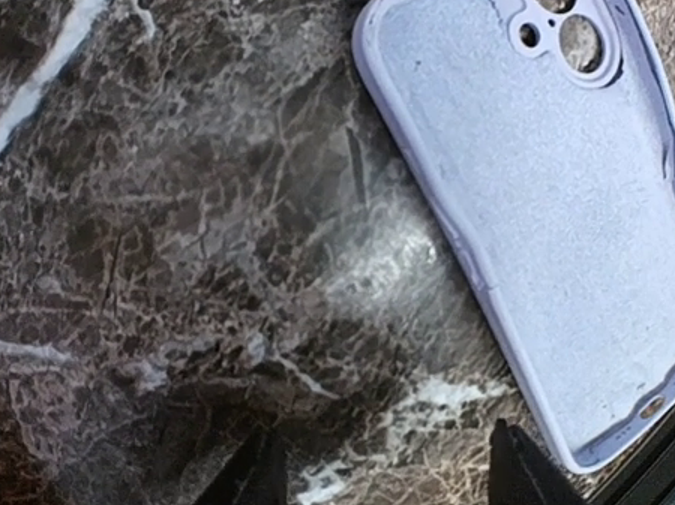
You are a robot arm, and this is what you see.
The lilac case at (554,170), left or right of the fingertips, and how much?
right by 4.2 centimetres
Robot, how far up or down in your own frame do you need to shift to line up with the lilac case?
up by 3.8 centimetres
From the tips of the fingers, how far forward along the approach axis is the lilac case?
5.3 centimetres
